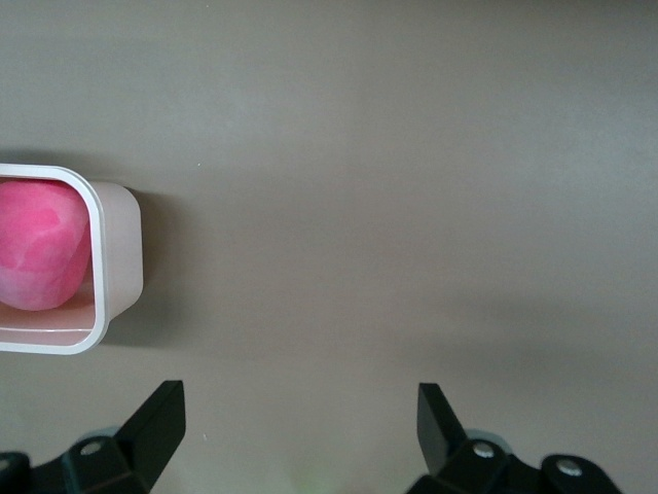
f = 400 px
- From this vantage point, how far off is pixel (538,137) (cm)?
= 55.0
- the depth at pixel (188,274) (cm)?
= 62.0
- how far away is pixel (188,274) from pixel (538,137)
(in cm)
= 55.1
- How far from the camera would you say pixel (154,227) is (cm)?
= 61.1
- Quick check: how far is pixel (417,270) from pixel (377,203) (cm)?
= 11.6
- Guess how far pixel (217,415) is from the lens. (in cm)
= 65.7
